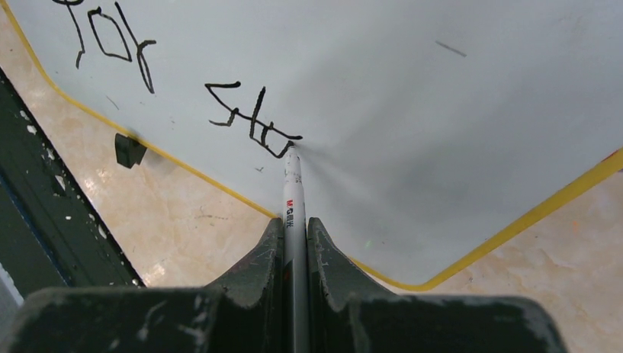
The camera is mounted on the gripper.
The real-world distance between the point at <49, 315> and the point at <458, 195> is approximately 6 in.
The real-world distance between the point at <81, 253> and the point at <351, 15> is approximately 13 in.
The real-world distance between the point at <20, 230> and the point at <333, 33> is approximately 15 in.
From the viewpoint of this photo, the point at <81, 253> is 13 in away.
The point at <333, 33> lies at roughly 5 in from the camera.
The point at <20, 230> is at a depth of 13 in.
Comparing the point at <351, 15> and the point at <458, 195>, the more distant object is the point at <458, 195>.
